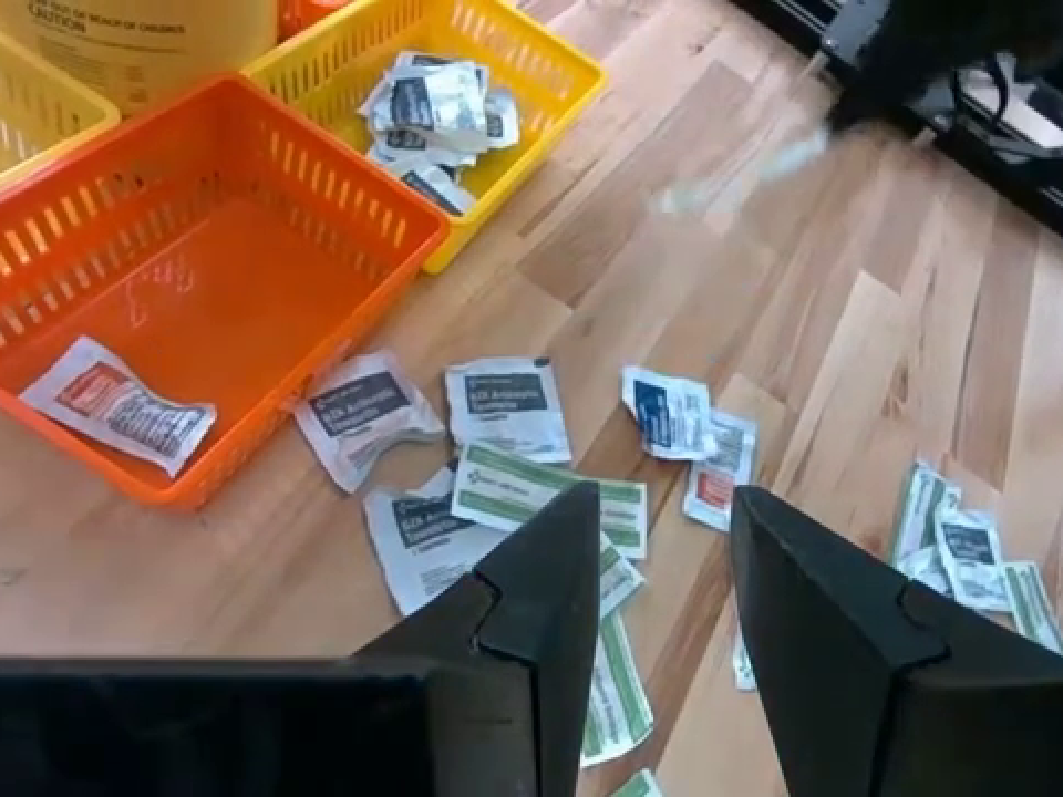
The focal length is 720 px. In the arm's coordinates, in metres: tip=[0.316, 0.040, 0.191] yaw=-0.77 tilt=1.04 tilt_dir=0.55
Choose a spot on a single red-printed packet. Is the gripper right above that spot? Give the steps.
Single red-printed packet: at (120, 406)
Going straight down, the gripper lands at: (432, 754)
Gap right in the image: about -0.132 m
Gap up in the image: about 0.106 m
Image right, in the arm's axes = (cos(yaw), sin(yaw)) = (cos(-0.77), sin(-0.77)) = (0.718, -0.696)
Image up, in the arm's axes = (-sin(yaw), cos(yaw)) = (0.696, 0.718)
Move = gap right * image right + gap up * image up = -0.132 * (0.718, -0.696) + 0.106 * (0.696, 0.718) = (-0.021, 0.168) m
Target = tip + move = (0.316, 0.040) + (-0.021, 0.168) = (0.295, 0.208) m
Length of the move = sqrt((-0.021)^2 + 0.168^2) = 0.169 m
Lined up (within 0.02 m)? 0.169 >= 0.02, so no
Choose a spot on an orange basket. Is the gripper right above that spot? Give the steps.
Orange basket: at (224, 222)
Going straight down, the gripper lands at: (432, 754)
Gap right in the image: about -0.124 m
Gap up in the image: about 0.203 m
Image right, in the arm's axes = (cos(yaw), sin(yaw)) = (cos(-0.77), sin(-0.77)) = (0.718, -0.696)
Image up, in the arm's axes = (-sin(yaw), cos(yaw)) = (0.696, 0.718)
Move = gap right * image right + gap up * image up = -0.124 * (0.718, -0.696) + 0.203 * (0.696, 0.718) = (0.052, 0.232) m
Target = tip + move = (0.316, 0.040) + (0.052, 0.232) = (0.368, 0.272) m
Length of the move = sqrt(0.052^2 + 0.232^2) = 0.238 m
Lined up (within 0.02 m)? 0.238 >= 0.02, so no
